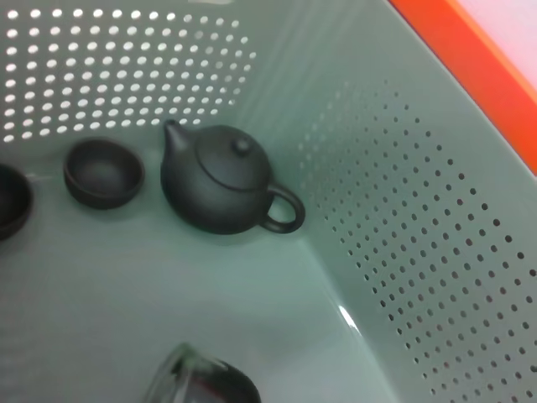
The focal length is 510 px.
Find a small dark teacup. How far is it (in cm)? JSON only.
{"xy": [105, 172], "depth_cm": 32.2}
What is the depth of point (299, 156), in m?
0.374
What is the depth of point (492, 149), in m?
0.261
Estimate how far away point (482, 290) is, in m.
0.284
